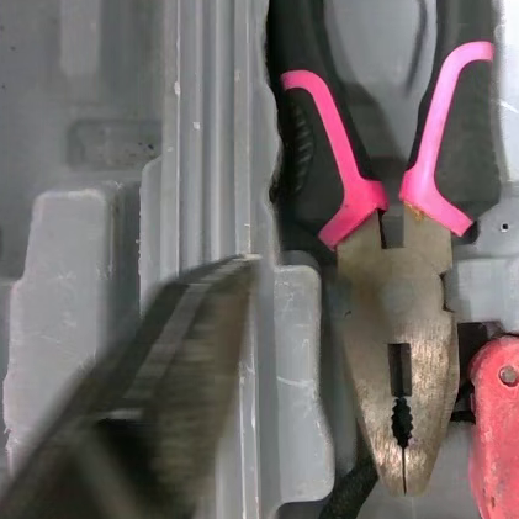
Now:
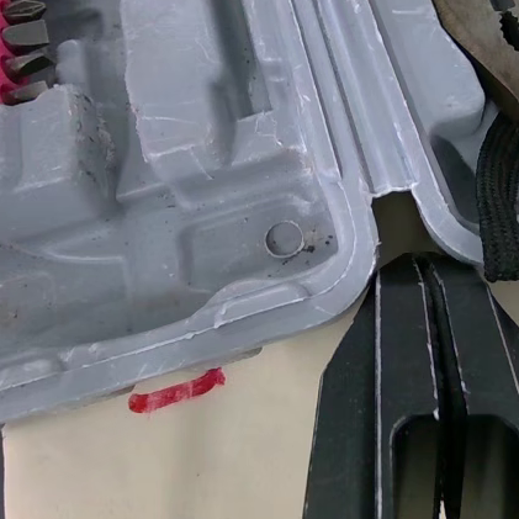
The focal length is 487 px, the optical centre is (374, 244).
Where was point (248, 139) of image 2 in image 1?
hidden
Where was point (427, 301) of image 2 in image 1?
out of view
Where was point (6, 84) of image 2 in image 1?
out of view
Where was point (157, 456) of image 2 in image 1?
out of view
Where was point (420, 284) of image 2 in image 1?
out of view
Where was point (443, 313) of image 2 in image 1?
on the gripper
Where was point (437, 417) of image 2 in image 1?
out of view
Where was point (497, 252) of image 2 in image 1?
out of view
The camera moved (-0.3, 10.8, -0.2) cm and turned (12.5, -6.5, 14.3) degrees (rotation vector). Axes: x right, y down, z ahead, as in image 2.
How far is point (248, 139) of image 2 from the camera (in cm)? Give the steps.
Match in image 1: hidden, so can't triangulate
Estimated depth ~ 10.6 cm
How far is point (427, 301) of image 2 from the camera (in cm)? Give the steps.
Match in image 1: out of view, so can't triangulate
Estimated depth ~ 7.8 cm
